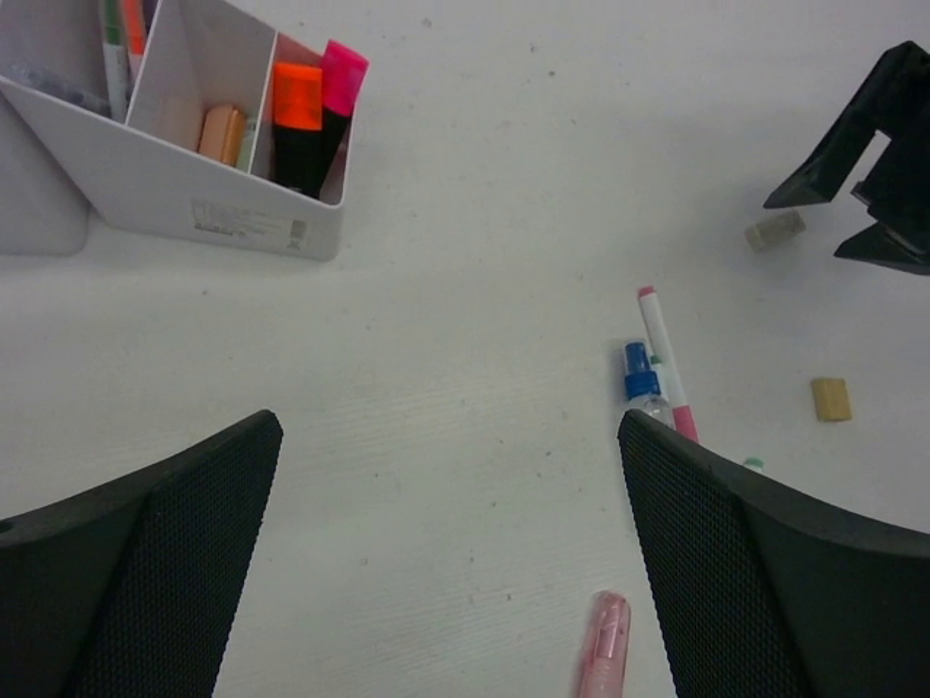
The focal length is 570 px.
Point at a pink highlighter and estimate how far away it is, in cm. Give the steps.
Position in the image: (608, 631)
Opposite edges: (586, 643), (627, 648)
Span in pixels = √((627 - 586)² + (648 - 643)²) = 41 px
Actual span ≈ 2.5 cm
Depth = focal length · actual span / span in pixels = 570 · 2.5 / 41 = 34.8 cm
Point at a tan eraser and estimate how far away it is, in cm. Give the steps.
Position in the image: (831, 399)
Opposite edges: (828, 379), (835, 420)
Span in pixels = √((835 - 828)² + (420 - 379)²) = 42 px
Actual span ≈ 3.2 cm
Depth = focal length · actual span / span in pixels = 570 · 3.2 / 42 = 43.4 cm
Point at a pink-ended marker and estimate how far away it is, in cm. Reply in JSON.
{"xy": [650, 309], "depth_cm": 42.2}
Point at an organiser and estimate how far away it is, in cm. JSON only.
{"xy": [140, 170], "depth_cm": 27.9}
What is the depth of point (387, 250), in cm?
38.7
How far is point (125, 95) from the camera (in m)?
0.297
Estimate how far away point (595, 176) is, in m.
0.449
